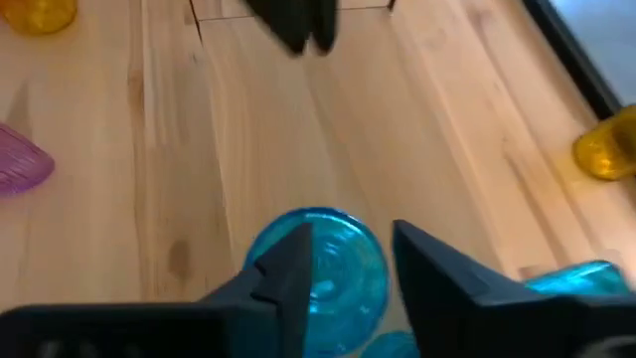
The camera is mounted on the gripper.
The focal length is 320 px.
- the spot at <22, 23> depth beyond the spot at <145, 225>: 5.7 cm
- the spot at <377, 149> observed depth: 27.7 cm
- Euclidean distance the spot at <22, 23> to the spot at <377, 149>: 38.2 cm
- the spot at <95, 67> camera range: 32.8 cm
- estimated depth of the spot at <332, 105>: 28.9 cm
- the spot at <344, 25> camera distance: 33.0 cm
- distance from the spot at <344, 25> to the spot at <332, 105>: 10.2 cm
